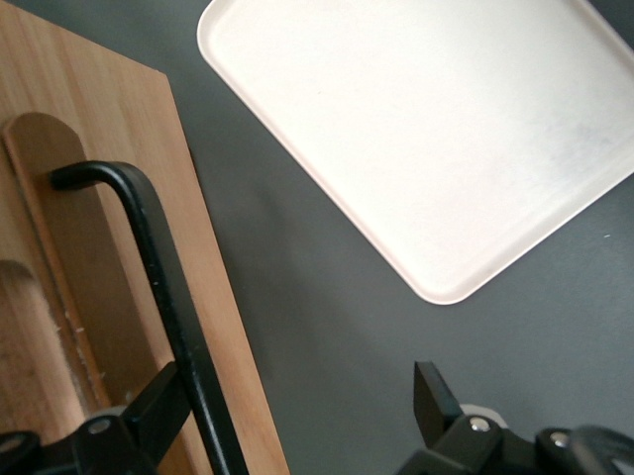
Tell me how far into the scene the thin black bar handle at (150, 257) sits, measured from the camera. Don't guess: give "N/A" if it isn't shown. 0.132 m
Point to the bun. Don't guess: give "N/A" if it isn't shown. N/A
